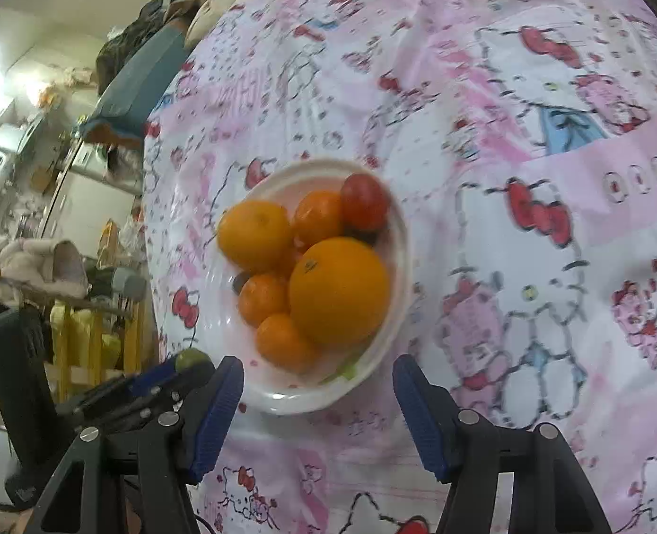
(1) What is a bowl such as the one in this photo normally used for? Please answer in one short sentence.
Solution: It is normally used for holding or serving food.
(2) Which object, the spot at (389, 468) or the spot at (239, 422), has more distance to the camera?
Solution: the spot at (239, 422)
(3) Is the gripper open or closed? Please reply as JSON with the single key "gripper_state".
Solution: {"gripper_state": "open"}
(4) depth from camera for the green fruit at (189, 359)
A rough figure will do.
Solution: 20 centimeters
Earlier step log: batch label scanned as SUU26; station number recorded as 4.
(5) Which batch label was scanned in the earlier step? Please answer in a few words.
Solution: Batch label SUU26.
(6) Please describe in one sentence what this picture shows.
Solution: A dark two-jawed gripper is positioned near a white bowl of orange, red and dark fruit on a pink and white cloth printed with cartoon cats.
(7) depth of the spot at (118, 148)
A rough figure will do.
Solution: 61 centimeters
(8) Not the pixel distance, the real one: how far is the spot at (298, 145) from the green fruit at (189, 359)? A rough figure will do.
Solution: 21 centimeters
